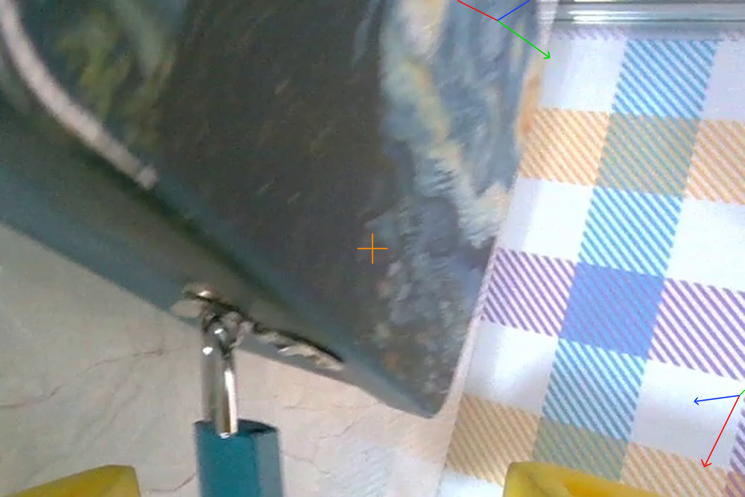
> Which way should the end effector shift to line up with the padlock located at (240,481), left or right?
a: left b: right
a
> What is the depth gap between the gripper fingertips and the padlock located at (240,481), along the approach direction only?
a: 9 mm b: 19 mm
b
